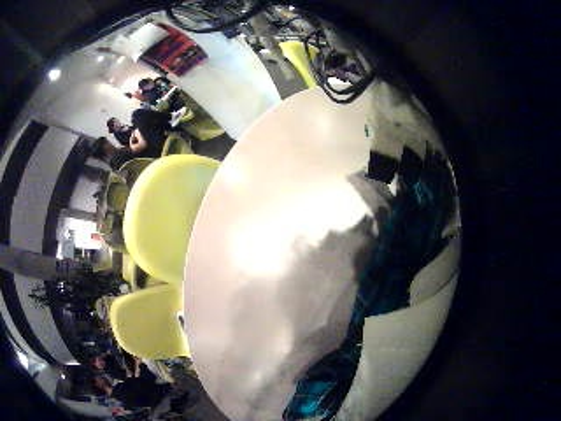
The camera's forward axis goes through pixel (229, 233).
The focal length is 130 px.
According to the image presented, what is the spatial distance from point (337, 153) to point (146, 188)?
1.437 feet

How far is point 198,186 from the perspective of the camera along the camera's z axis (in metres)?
0.410

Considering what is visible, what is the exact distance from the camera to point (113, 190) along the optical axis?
161.9 cm

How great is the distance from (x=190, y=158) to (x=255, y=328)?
45.8cm

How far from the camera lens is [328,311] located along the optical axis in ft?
0.367

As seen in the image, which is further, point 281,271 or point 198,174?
point 198,174

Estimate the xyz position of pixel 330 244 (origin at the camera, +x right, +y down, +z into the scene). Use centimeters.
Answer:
(11.7, 1.3, 12.6)

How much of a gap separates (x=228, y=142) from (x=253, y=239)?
1.573 metres

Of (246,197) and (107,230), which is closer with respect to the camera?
(246,197)

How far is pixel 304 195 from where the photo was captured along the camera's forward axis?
0.496ft

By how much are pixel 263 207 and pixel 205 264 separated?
132mm

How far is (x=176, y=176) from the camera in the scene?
14.39 inches

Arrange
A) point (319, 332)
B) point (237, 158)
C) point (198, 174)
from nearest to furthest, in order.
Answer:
1. point (319, 332)
2. point (237, 158)
3. point (198, 174)

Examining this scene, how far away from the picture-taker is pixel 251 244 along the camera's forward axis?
0.593 feet

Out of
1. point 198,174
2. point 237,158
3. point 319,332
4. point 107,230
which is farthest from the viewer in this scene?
point 107,230

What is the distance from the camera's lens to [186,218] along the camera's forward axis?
0.408 m

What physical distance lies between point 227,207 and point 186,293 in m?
0.181

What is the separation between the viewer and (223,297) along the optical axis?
191 millimetres

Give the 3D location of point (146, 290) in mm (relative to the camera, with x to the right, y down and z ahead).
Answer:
(-405, 282, 552)

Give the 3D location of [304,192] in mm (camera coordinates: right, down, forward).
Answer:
(98, -54, 151)

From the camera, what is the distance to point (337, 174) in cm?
12.8

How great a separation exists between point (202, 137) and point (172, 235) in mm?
1756

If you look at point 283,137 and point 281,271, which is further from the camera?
point 283,137
